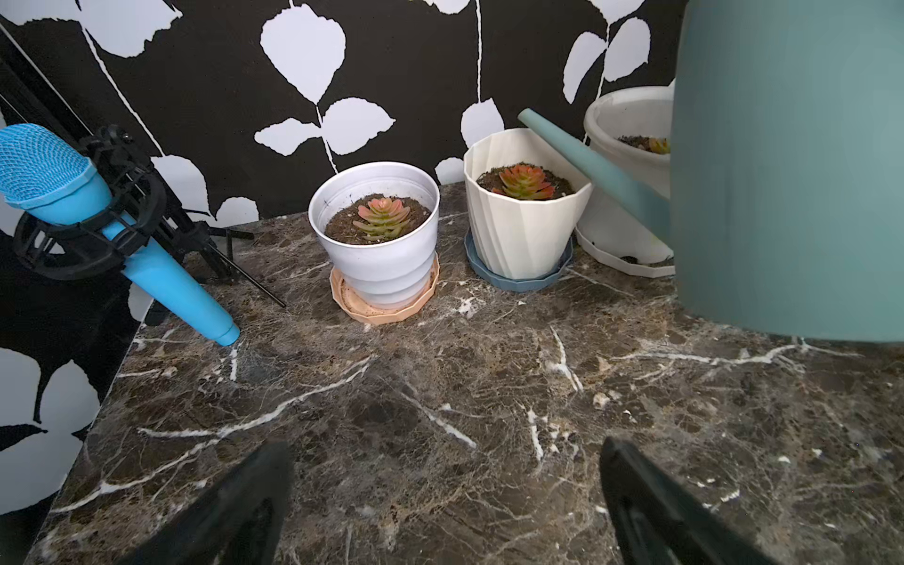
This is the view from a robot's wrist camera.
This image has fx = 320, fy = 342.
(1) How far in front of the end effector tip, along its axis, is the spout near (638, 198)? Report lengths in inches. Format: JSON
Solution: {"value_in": 7.1}
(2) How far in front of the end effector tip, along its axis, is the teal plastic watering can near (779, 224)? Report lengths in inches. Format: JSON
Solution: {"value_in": 3.1}
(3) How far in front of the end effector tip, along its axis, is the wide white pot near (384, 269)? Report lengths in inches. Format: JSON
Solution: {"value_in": 8.2}
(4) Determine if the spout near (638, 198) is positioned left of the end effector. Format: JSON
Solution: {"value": false}
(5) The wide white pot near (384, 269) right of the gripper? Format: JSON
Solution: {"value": false}
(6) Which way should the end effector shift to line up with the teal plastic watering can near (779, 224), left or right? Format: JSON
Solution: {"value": "right"}
